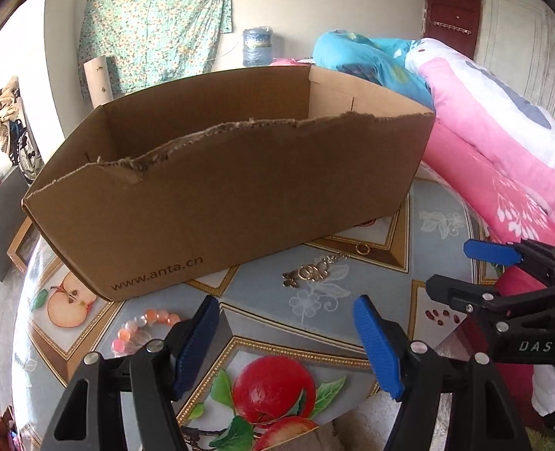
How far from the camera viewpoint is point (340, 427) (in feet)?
0.330

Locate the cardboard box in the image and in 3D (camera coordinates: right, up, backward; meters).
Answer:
(214, 198), at (-0.036, 0.016, -0.133)

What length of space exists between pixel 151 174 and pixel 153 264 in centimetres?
6.9

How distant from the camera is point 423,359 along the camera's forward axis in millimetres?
59

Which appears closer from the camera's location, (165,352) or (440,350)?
(165,352)

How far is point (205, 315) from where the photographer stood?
0.095 meters

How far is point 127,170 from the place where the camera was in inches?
3.73

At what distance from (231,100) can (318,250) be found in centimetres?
23.7

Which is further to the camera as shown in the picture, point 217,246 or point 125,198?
point 217,246

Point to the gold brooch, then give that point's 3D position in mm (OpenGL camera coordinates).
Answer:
[309, 272], at (25, -36, -180)

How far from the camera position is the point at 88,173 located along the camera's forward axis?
3.42 inches

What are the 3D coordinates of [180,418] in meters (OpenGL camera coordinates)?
(-0.061, -0.117, -0.100)

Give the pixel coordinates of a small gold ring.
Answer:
(361,248)

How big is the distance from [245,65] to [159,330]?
6.957ft

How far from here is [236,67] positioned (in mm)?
1758

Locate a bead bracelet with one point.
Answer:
[145, 327]

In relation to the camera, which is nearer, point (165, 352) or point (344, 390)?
point (165, 352)

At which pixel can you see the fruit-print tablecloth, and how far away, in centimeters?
(429, 214), 22.0 centimeters

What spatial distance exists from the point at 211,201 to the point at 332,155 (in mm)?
81

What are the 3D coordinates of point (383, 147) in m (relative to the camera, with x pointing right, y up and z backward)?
(0.077, 0.059, -0.156)

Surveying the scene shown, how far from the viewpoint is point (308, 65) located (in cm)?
73.0

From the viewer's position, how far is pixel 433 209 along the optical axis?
223 mm
